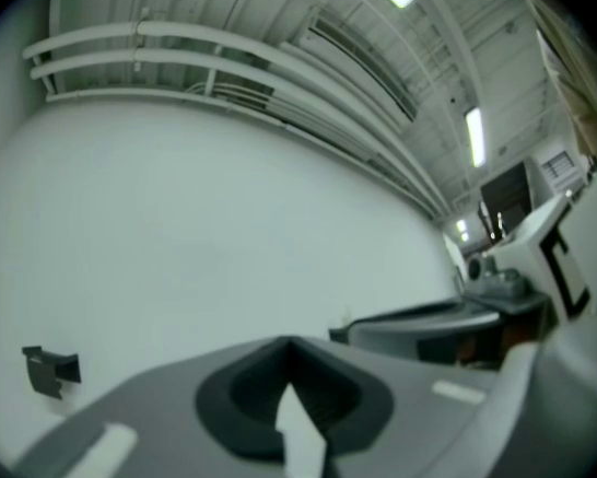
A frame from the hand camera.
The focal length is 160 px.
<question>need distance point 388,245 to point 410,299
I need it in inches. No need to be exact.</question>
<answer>Estimated: 20 inches.</answer>
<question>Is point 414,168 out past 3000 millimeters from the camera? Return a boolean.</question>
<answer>false</answer>
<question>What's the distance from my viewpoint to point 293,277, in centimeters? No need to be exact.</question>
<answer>Estimated at 69 centimeters.</answer>
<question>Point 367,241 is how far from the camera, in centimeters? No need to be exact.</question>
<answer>115 centimeters.</answer>
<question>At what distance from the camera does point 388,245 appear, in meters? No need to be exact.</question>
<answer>Somewhere near 1.32 meters.</answer>
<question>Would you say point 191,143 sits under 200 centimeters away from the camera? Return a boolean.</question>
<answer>true</answer>
